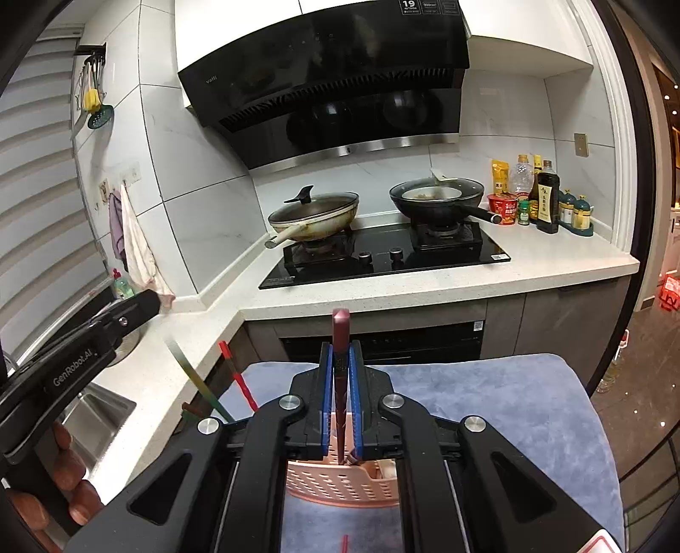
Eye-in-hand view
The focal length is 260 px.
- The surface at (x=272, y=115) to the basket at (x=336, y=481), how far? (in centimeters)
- ~102 cm
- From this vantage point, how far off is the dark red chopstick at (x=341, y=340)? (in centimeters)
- Estimated at 11 cm.
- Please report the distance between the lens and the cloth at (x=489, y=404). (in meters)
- The cloth at (x=489, y=404) sits about 0.34 m away.
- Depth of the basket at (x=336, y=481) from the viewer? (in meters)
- Its depth is about 0.22 m.
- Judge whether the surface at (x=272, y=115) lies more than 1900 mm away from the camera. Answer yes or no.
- no
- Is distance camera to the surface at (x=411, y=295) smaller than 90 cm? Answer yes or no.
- yes
